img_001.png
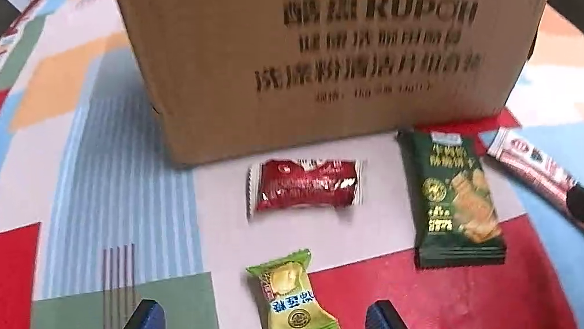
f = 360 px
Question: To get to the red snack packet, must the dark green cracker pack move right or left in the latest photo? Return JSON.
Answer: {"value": "left"}

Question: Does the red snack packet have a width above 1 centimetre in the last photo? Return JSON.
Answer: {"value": true}

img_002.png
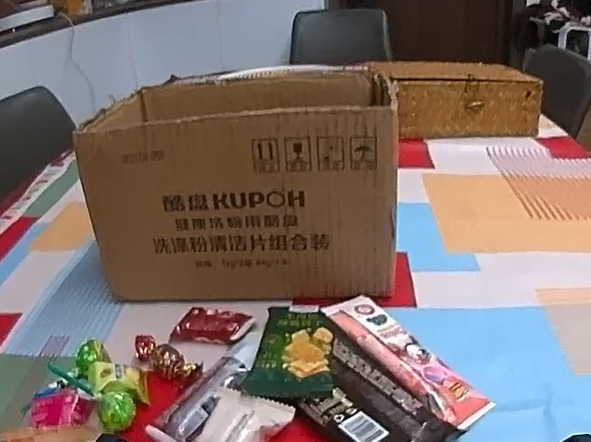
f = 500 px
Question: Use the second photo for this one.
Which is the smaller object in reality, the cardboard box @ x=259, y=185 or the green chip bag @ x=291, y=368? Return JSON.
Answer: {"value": "green chip bag"}

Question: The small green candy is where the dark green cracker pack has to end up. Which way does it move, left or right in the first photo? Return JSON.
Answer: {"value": "left"}

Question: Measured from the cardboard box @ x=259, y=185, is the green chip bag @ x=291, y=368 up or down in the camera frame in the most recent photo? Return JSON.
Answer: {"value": "down"}

